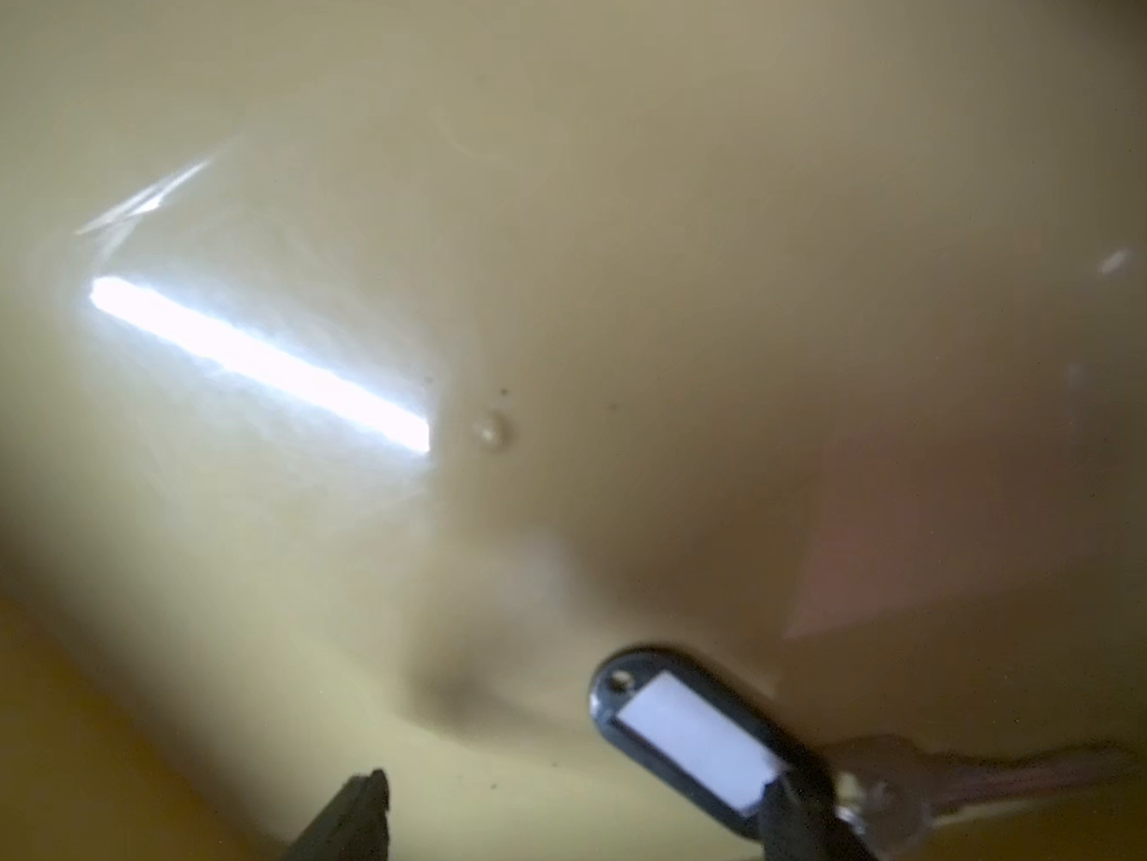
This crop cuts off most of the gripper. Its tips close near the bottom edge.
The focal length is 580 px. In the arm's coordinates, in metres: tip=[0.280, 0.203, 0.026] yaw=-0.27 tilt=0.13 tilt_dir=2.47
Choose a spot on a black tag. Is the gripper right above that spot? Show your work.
Black tag: at (697, 745)
Spot straight below the gripper: (577, 740)
Error right in the image ≈ 0.021 m
Error up in the image ≈ 0.006 m
Image right, in the arm's axes = (cos(yaw), sin(yaw)) = (cos(-0.27), sin(-0.27)) = (0.964, -0.267)
Image up, in the arm's axes = (-sin(yaw), cos(yaw)) = (0.267, 0.964)
Move = error right × image right + error up × image up = 0.021 × (0.964, -0.267) + 0.006 × (0.267, 0.964) = (0.022, 0.000) m
Target = tip + move = (0.280, 0.203) + (0.022, 0.000) = (0.302, 0.203) m
Length of the move = √(0.022² + 0.000²) = 0.022 m
Lined up (within 0.02 m)? 0.022 ≥ 0.02, so no
